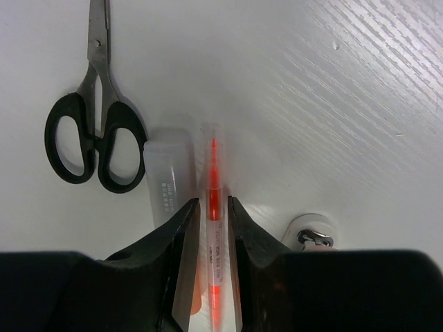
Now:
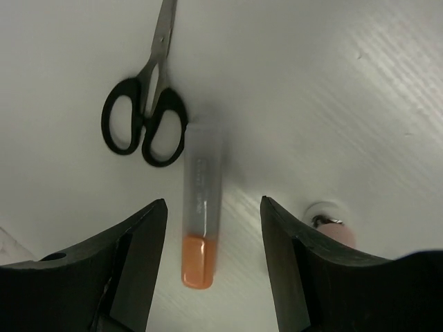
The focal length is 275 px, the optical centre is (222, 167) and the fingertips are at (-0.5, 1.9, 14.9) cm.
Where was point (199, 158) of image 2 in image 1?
[163, 182]
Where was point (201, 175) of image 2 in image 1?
[168, 200]
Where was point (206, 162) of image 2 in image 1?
[172, 186]
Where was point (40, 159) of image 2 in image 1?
out of view
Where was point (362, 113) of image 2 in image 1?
[345, 114]
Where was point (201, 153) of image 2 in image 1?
[166, 174]
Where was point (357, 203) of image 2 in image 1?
[345, 214]
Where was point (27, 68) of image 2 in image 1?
out of view
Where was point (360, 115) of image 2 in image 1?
[343, 116]
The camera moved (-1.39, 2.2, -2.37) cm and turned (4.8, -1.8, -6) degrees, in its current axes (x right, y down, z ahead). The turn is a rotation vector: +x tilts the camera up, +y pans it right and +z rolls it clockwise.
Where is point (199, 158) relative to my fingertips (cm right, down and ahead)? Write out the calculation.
In image 1: (163, 182)
Lens distortion: small
With the camera's turn undone = (163, 182) rotated by (-4.8, 1.8, 6) degrees = (169, 199)
Disparity in y = 199 − 158 = 41 px
Pixels from centre = 199 − 167 = 32 px
Depth = (focal length × move down − pixels from centre × move ahead) ÷ disparity = (275 × 2.2 − 32 × (-2.37)) ÷ 41 = (605 − (-75.84)) ÷ 41 = 680.84 ÷ 41 = 16.6 cm
Right of the camera = (x − centre x) × depth ÷ focal length = (199 − 222) × 16.6 ÷ 275 = -1.4 cm
Down from the camera = (y − centre y) × depth ÷ focal length = (158 − 167) × 16.6 ÷ 275 = -0.5 cm
Offset = (right, down, depth) − fingertips = (-1.4, -0.5, 16.6) − (-0.5, 1.9, 14.9) = (-0.9, -2.4, 1.7) cm
Between the fingers? no
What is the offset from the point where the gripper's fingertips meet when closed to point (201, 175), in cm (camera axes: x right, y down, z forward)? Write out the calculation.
In image 1: (168, 200)
Lens distortion: small
With the camera's turn undone = (168, 200) rotated by (-4.8, 1.8, 6) degrees = (172, 218)
Disparity in y = 218 − 175 = 43 px
Pixels from centre = 218 − 167 = 51 px
Depth = (focal length × move down − pixels from centre × move ahead) ÷ disparity = (275 × 2.2 − 51 × (-2.37)) ÷ 43 = (605 − (-120.87)) ÷ 43 = 725.87 ÷ 43 = 16.9 cm
Right of the camera = (x − centre x) × depth ÷ focal length = (201 − 222) × 16.9 ÷ 275 = -1.3 cm
Down from the camera = (y − centre y) × depth ÷ focal length = (175 − 167) × 16.9 ÷ 275 = 0.5 cm
Offset = (right, down, depth) − fingertips = (-1.3, 0.5, 16.9) − (-0.5, 1.9, 14.9) = (-0.8, -1.4, 2.0) cm
Between the fingers? no
